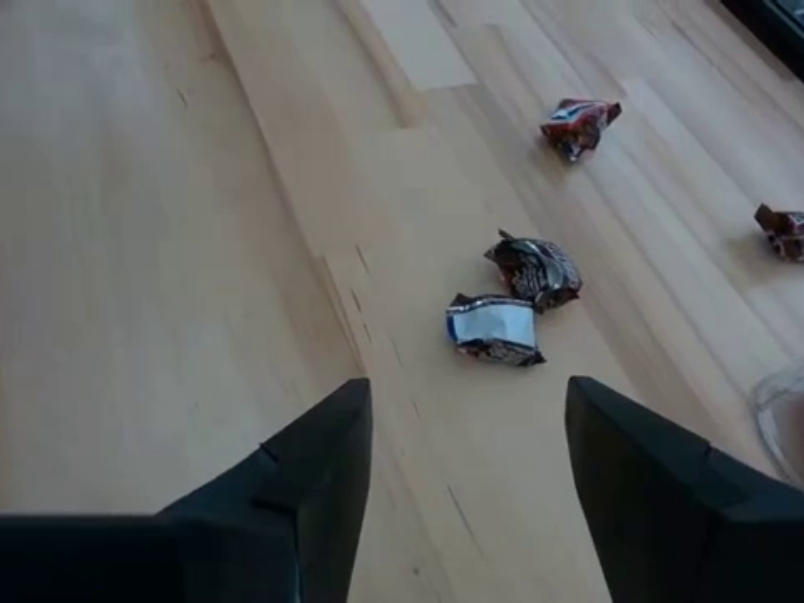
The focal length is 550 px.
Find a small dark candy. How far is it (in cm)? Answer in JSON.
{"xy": [540, 273], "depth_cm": 23.3}
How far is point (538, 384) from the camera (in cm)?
23.1
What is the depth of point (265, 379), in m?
0.21
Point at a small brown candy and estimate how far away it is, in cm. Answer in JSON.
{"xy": [799, 240], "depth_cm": 27.4}
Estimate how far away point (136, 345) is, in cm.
20.8
